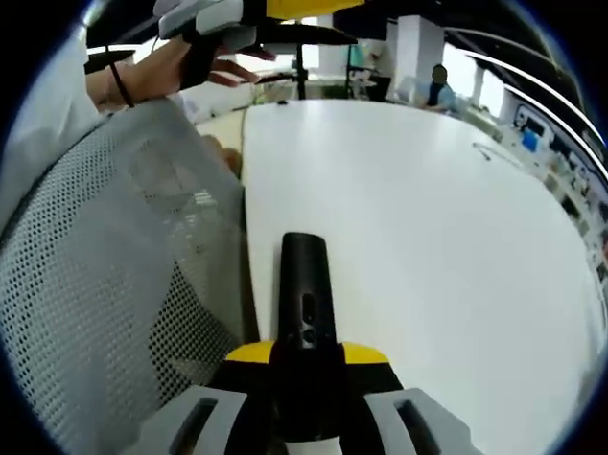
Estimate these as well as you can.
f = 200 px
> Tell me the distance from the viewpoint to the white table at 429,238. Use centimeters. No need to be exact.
Looks like 18cm.
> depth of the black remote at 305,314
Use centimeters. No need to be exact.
The black remote at 305,314 sits about 11cm away.
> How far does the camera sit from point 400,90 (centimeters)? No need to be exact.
I'd say 235cm.
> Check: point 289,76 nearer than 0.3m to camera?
no
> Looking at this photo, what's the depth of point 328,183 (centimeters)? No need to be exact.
Maybe 25cm.
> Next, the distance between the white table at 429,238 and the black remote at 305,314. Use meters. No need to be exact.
0.15m or so.
